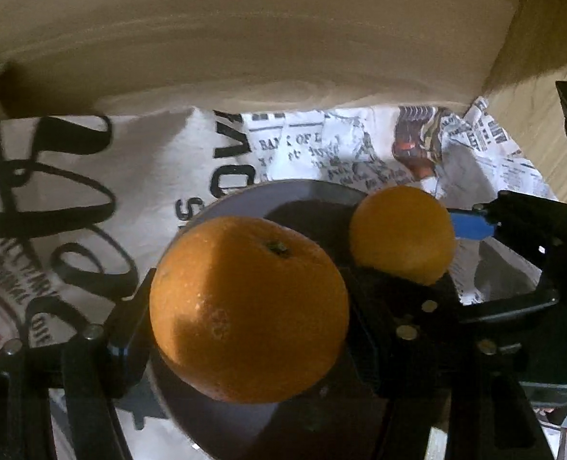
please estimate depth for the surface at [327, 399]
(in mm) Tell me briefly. The estimated depth of the surface at [327, 399] from the camera is 142 millimetres.
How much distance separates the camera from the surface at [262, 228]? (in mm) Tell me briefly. Along the camera's viewing axis, the surface at [262, 228] is 93 millimetres out.
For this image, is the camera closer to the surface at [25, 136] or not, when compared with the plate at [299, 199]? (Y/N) Y.
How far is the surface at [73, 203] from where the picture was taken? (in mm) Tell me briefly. The distance between the lens and the surface at [73, 203] is 128 millimetres.
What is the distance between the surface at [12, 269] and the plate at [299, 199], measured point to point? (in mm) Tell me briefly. Measured point to point, the surface at [12, 269] and the plate at [299, 199] are 183 millimetres apart.
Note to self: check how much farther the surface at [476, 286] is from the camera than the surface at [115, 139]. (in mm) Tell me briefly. The range offset of the surface at [476, 286] beyond the surface at [115, 139] is 79 millimetres.
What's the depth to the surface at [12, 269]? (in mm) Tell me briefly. In camera coordinates, the surface at [12, 269] has a depth of 103 millimetres.
